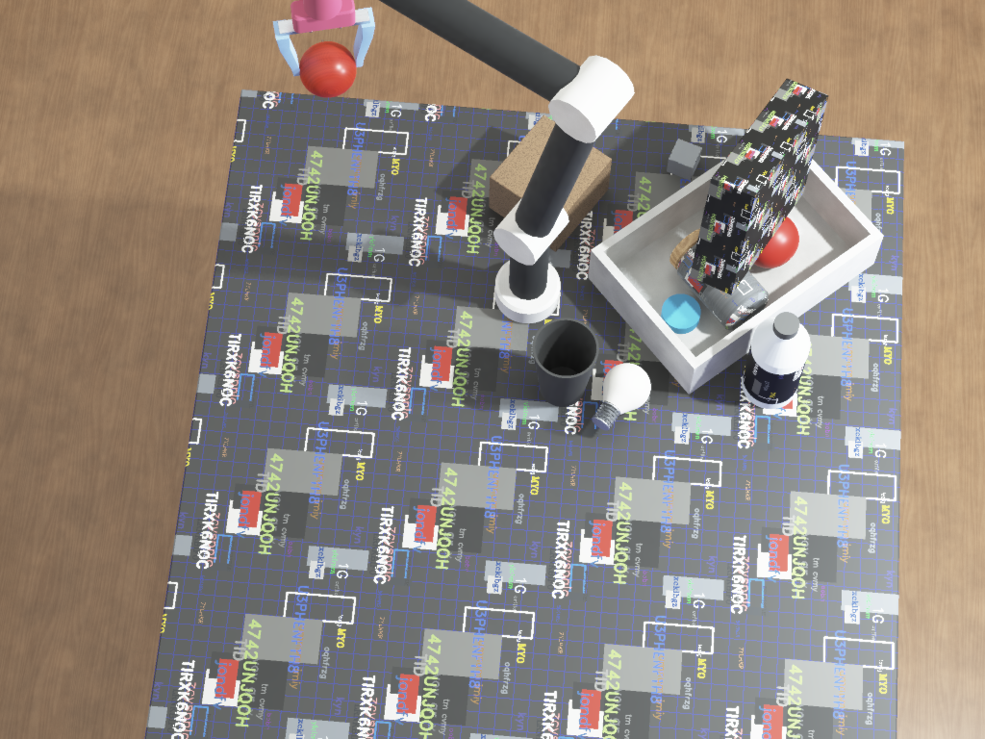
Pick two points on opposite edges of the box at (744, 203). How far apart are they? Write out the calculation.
True size ≈ 27.1 cm
Edges: (692, 278), (822, 93)
Apparent size = √((822 - 692)² + (278 - 93)²) = 226 px
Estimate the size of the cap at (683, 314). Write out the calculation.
True size ≈ 4.9 cm
Edges: (667, 299), (695, 326)
Apparent size = √((695 - 667)² + (326 - 299)²) = 39 px
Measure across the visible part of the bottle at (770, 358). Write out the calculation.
True size ≈ 6.6 cm
Edges: (748, 352), (803, 367)
Apparent size = √((803 - 748)² + (367 - 352)²) = 57 px
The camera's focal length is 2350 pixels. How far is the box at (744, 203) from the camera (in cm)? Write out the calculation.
Depth = focal length × true size / apparent size = 2350 × 27.1 / 226 = 281.8 cm
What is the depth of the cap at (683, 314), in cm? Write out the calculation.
Depth = focal length × true size / apparent size = 2350 × 4.9 / 39 = 295.3 cm
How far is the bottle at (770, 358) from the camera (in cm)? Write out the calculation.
Depth = focal length × true size / apparent size = 2350 × 6.6 / 57 = 272.1 cm
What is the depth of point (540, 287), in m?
2.865
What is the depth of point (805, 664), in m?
2.733
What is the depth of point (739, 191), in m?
2.686
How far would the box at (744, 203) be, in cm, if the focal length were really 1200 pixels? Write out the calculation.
Depth = focal length × true size / apparent size = 1200 × 27.1 / 226 = 143.9 cm
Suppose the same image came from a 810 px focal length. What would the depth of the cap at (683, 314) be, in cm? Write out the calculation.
Depth = focal length × true size / apparent size = 810 × 4.9 / 39 = 101.8 cm
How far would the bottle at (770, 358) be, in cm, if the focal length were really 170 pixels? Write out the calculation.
Depth = focal length × true size / apparent size = 170 × 6.6 / 57 = 19.7 cm
